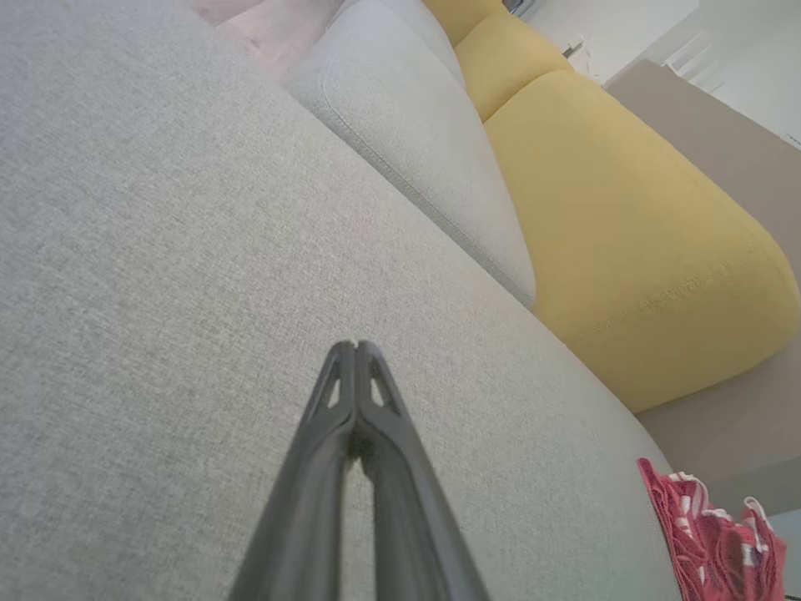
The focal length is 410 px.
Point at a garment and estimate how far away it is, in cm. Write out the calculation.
Position in the image: (712, 542)
Edges: (668, 544), (764, 512)
Span in the image = √((764 − 668)² + (544 − 512)²) = 101 px
Real span ≈ 10.6 cm
Distance = focal length × real span / span in the image = 410 × 10.6 / 101 = 43.0 cm
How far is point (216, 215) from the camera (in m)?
0.218
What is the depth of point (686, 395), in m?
0.796
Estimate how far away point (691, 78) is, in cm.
153.5
